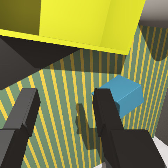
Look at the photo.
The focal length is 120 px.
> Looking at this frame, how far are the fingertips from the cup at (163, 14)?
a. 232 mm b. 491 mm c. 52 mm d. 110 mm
a. 232 mm
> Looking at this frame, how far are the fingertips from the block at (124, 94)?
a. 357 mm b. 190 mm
b. 190 mm
